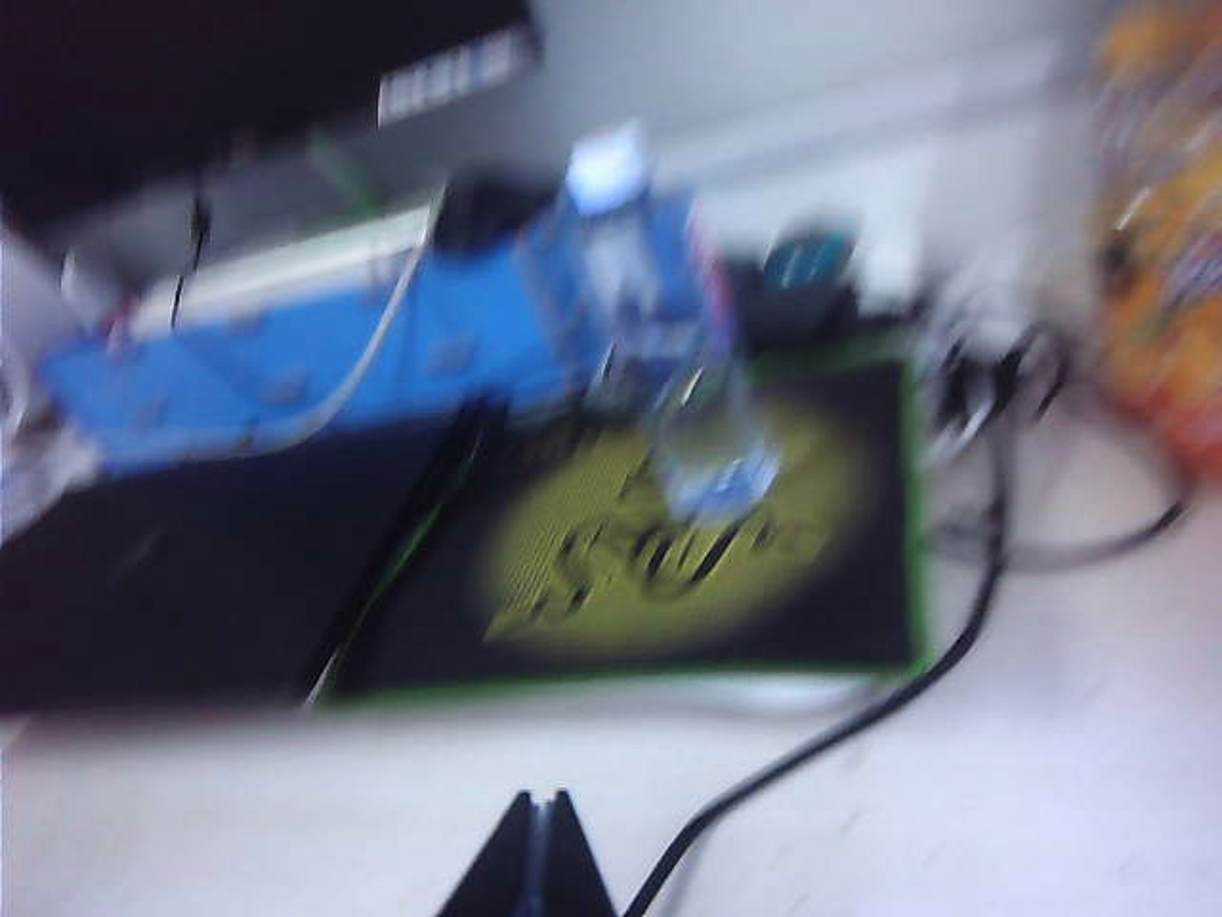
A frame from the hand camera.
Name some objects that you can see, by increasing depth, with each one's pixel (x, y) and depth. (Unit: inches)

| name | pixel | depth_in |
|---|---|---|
| clear plastic water bottle | [671, 363] | 15.3 |
| black mouse pad | [562, 556] | 17.5 |
| black cable | [953, 539] | 17.9 |
| black mouse pad | [237, 579] | 18.8 |
| white cable | [287, 434] | 25.2 |
| black monitor | [102, 100] | 27.6 |
| black cable | [201, 218] | 31.7 |

